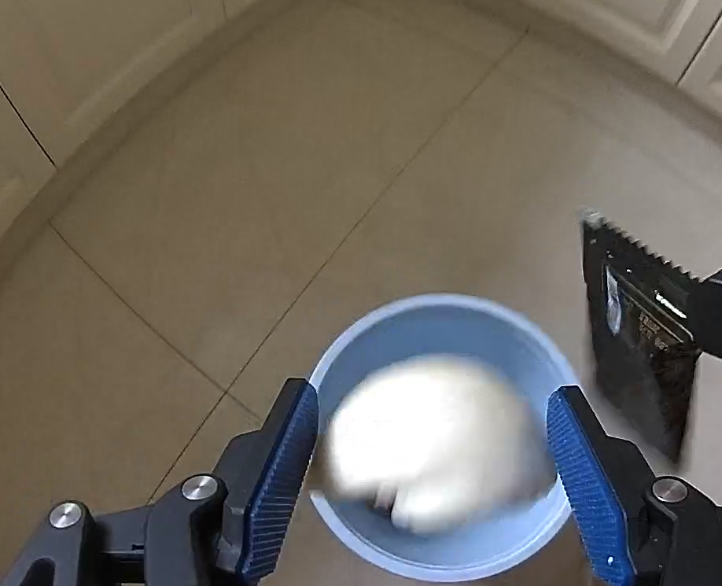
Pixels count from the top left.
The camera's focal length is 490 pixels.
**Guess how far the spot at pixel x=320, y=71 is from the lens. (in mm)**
Approximately 854 millimetres.

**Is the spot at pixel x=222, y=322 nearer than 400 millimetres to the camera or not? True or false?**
false

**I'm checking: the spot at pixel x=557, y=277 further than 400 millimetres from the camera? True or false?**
true

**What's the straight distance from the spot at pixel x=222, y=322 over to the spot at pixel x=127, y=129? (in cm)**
About 41.2 centimetres, straight-line.

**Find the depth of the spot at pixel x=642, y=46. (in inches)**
Looks like 32.0 inches.

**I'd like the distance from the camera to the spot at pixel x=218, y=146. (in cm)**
I'd say 78.4 centimetres.

